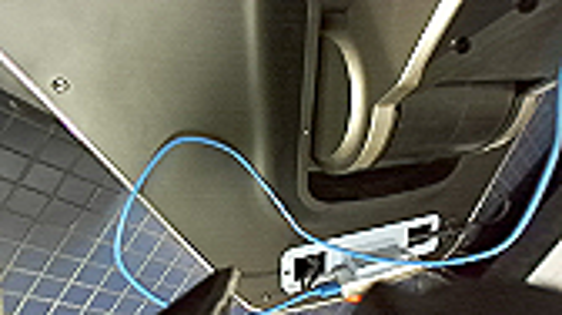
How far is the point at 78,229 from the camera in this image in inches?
21.90

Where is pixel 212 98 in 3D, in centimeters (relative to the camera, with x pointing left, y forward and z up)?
(5.3, 24.7, 5.5)

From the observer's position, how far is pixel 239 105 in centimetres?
25.6

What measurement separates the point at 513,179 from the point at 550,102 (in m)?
0.266

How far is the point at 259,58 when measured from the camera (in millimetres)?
249

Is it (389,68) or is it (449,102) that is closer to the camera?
(389,68)

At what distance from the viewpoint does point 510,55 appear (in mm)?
172

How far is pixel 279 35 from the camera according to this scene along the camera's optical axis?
238 millimetres

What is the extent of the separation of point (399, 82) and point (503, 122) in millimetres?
137

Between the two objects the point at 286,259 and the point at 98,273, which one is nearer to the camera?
the point at 286,259

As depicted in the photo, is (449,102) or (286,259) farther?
(286,259)

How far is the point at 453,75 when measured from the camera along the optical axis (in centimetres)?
17.8

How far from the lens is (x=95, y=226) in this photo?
565mm

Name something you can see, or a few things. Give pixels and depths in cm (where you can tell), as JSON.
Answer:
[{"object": "dark tiled floor", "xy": [51, 242], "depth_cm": 54.8}, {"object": "blue cable", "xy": [219, 145]}]

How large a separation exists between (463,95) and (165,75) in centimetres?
22.5

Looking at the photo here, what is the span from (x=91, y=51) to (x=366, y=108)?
0.196m

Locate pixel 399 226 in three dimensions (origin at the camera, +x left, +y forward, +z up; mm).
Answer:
(-149, 364, -73)

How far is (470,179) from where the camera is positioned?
389 millimetres
